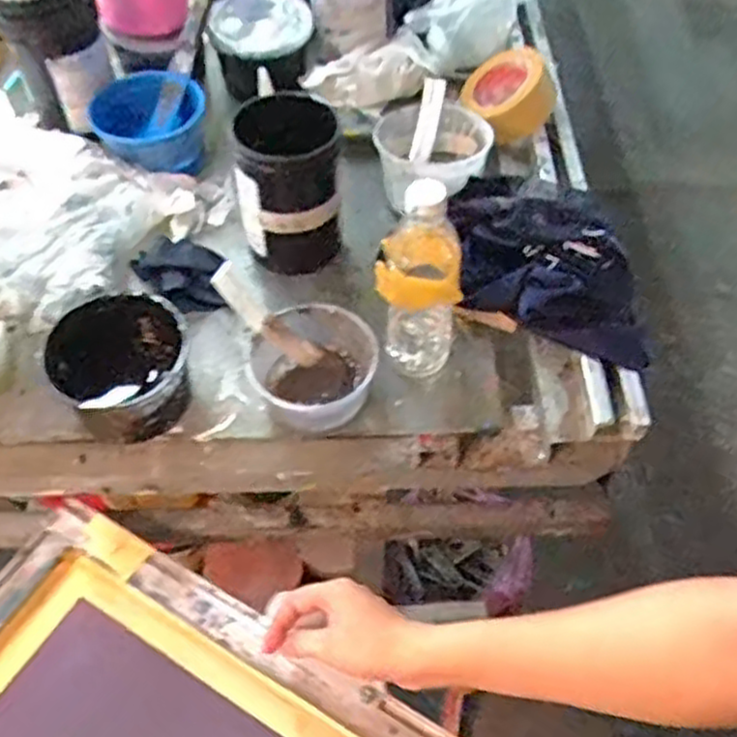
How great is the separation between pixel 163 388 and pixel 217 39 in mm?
486

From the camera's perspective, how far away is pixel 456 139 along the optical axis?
87.2 centimetres

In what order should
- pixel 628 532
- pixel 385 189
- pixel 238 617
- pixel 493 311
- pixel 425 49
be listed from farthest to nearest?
pixel 628 532 → pixel 425 49 → pixel 385 189 → pixel 493 311 → pixel 238 617

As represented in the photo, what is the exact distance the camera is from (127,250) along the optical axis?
0.82m

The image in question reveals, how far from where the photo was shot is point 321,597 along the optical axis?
0.62 meters

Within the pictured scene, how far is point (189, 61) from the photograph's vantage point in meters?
0.89

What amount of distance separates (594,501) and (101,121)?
67.3 centimetres

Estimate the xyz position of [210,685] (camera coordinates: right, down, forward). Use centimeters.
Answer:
(-13.8, 27.6, 67.9)

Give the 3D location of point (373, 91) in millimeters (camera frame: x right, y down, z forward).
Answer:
(6, -327, 910)

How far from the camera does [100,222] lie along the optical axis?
791mm

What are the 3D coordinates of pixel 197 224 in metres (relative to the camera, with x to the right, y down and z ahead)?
(-0.187, -0.157, 0.850)

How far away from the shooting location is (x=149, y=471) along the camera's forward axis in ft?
2.45

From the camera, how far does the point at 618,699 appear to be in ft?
1.58

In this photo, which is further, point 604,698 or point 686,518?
point 686,518

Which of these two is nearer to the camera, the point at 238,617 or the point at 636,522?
the point at 238,617

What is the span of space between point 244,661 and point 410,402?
10.78 inches

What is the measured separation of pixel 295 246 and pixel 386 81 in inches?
10.15

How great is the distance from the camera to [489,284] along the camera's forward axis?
2.515 ft

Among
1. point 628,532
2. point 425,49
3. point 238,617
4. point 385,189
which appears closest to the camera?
point 238,617

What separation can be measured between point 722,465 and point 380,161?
1054mm

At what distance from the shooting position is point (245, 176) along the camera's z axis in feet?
2.40

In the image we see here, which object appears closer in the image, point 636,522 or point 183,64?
point 183,64

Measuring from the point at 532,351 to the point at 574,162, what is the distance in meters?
0.24
